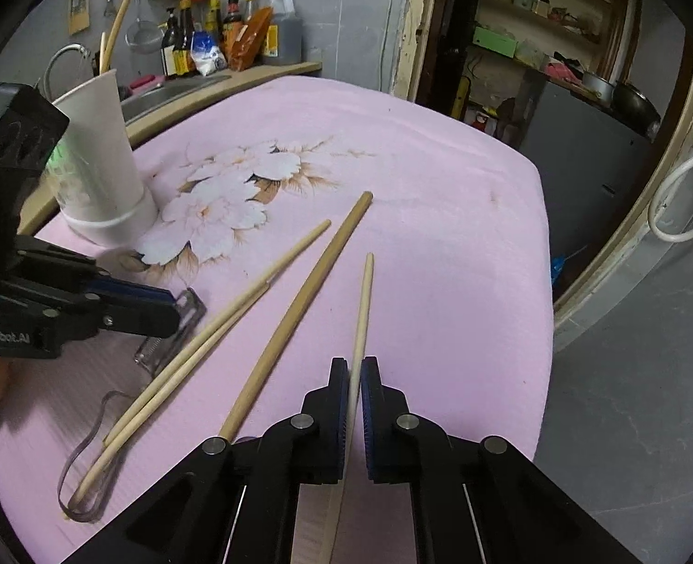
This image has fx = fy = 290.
**Question:** Which lies at a shorter distance from the camera: pixel (208, 139) or pixel (444, 271)? Use a full sentence.
**Answer:** When pixel (208, 139) and pixel (444, 271) are compared by distance to the camera, the closer is pixel (444, 271).

**Question:** Is pixel (466, 120) in front of pixel (205, 158), as seen from the camera? Yes or no?
**Answer:** No

**Question:** Relative to the camera, is pixel (230, 364) farther off than pixel (434, 133)? Yes or no?
**Answer:** No

**Question:** I'd like to know the distance between pixel (288, 134) and pixel (434, 133). Answer in centimetres. Use a full sentence.
**Answer:** The vector from pixel (288, 134) to pixel (434, 133) has a length of 17.6 cm.

**Question:** Please report the distance between the lens and pixel (288, 134). Answer in centimetres. Use a full sentence.
**Answer:** Along the camera's viewing axis, pixel (288, 134) is 27.4 cm out.

**Question:** What is the direct line distance between pixel (466, 120) and pixel (444, 271)? Answer in centimetres. Use a full sentence.
**Answer:** In the real scene, pixel (466, 120) and pixel (444, 271) are separated by 174.0 cm, point to point.

**Question:** Pixel (205, 158) from pixel (208, 139), distance? Answer in centimetres. Use a full sentence.
**Answer:** Pixel (205, 158) and pixel (208, 139) sit about 5.4 cm from each other.

